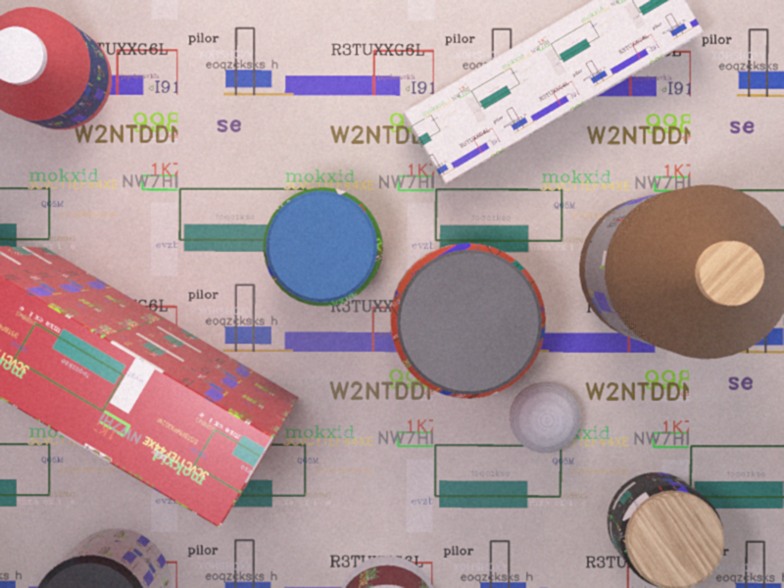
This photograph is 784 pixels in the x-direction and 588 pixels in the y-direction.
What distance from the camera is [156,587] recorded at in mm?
1232

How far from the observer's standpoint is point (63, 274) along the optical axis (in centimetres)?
119.8

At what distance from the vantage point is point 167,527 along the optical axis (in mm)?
1305

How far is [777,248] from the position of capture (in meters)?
1.051

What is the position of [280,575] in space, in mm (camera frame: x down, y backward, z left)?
(173, -1305, 68)

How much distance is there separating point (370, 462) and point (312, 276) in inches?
7.15

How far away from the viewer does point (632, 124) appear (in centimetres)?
130.0

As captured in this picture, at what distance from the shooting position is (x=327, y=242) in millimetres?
1165

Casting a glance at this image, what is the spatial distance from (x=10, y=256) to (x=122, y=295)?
0.162 m

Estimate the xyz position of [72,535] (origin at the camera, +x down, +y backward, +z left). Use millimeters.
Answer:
(148, -1305, 197)

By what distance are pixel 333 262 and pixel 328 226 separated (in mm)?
20

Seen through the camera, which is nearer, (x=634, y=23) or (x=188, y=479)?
(x=188, y=479)

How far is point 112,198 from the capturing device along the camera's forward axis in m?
1.301

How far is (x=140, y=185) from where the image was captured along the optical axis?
4.268 feet

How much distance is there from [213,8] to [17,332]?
34.7cm

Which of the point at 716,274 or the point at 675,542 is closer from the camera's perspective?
the point at 716,274

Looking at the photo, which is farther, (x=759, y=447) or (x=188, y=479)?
(x=759, y=447)

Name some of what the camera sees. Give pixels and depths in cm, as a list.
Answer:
- bottle (50,70): 116.5 cm
